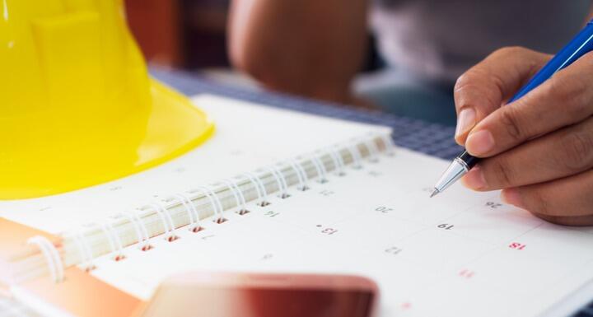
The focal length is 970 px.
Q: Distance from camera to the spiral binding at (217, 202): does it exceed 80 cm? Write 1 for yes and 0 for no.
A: 0
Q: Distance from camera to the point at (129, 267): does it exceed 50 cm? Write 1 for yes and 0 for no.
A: 0
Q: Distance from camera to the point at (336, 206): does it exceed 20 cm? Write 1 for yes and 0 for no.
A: 1
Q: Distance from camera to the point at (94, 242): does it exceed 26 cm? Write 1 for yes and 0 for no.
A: 1
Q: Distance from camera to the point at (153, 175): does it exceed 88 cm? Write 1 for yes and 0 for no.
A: 0
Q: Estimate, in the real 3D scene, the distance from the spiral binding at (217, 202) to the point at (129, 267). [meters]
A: approximately 0.062 m
